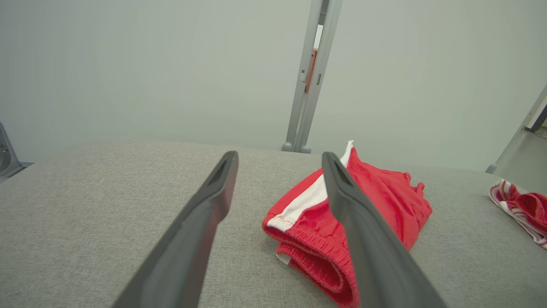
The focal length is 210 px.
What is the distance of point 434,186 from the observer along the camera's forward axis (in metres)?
0.404

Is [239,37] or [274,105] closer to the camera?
[239,37]

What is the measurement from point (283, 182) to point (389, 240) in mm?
280

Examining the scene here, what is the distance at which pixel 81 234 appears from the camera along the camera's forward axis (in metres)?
0.212

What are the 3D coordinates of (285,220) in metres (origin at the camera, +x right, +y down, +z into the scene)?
(0.013, 0.076, 0.213)

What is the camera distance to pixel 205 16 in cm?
57.6

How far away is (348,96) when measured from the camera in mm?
713

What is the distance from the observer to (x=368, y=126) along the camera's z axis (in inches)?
30.40

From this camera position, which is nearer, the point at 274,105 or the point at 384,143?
the point at 274,105

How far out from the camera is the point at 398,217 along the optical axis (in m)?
0.279

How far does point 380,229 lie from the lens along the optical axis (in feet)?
0.218

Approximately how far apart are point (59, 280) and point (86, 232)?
0.172 ft

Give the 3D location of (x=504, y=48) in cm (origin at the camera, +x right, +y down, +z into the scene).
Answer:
(80.7, -34.5, 67.7)

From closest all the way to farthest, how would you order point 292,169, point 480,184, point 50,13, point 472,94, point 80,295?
point 80,295
point 292,169
point 480,184
point 50,13
point 472,94

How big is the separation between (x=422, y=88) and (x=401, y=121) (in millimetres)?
132

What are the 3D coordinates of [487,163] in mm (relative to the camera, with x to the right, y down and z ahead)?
(989, 76, 917)

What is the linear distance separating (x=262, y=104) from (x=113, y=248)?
577mm

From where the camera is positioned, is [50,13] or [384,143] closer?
[50,13]

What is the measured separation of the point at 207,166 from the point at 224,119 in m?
0.396

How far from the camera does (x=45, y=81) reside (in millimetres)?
604

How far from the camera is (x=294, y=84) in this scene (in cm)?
69.0

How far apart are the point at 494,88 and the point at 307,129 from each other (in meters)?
0.727

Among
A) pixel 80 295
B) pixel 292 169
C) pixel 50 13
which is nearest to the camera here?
pixel 80 295
